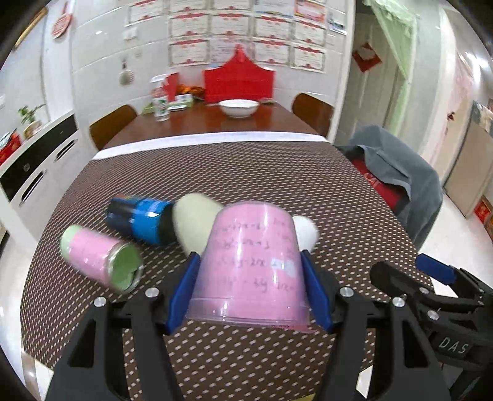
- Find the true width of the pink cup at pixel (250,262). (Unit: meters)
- Maybe 0.054 meters.
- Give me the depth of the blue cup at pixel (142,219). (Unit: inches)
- Its depth is about 8.9 inches.
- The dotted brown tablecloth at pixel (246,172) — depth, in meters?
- Roughly 0.417 meters.
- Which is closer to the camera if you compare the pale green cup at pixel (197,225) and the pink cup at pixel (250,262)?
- The pink cup, I think.
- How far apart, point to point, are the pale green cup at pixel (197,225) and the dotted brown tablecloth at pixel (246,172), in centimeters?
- It's about 23.6 centimeters.
